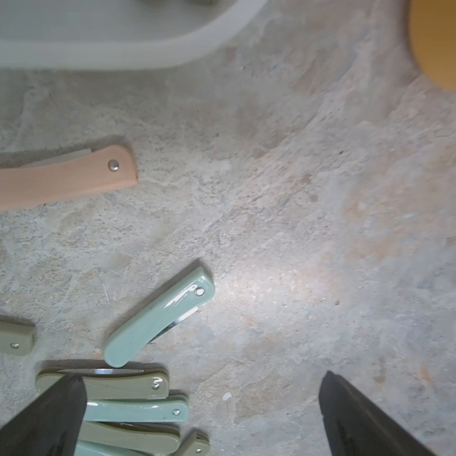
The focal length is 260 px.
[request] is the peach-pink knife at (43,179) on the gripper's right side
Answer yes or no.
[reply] no
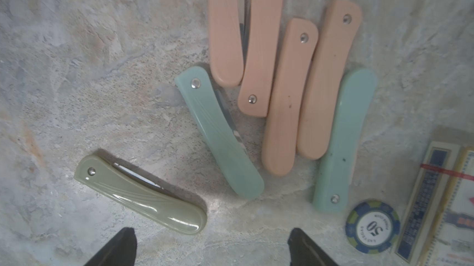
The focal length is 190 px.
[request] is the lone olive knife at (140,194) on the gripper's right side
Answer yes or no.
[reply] no
